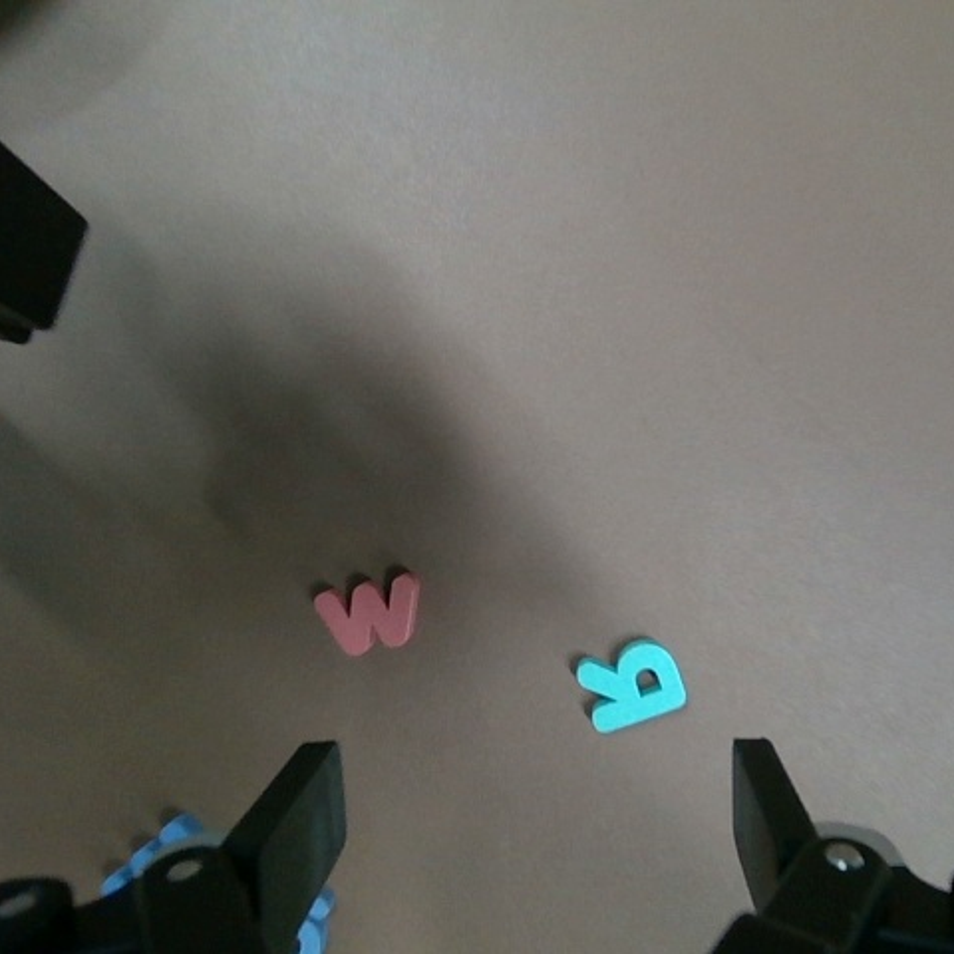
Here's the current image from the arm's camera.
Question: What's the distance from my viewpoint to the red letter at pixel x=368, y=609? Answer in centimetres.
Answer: 27.1 centimetres or so.

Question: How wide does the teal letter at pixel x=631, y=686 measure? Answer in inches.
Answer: Probably around 1.2 inches.

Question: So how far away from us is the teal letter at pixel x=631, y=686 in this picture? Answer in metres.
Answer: Estimated at 0.270 metres.

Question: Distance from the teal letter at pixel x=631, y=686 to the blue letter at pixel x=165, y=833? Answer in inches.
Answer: About 6.8 inches, straight-line.

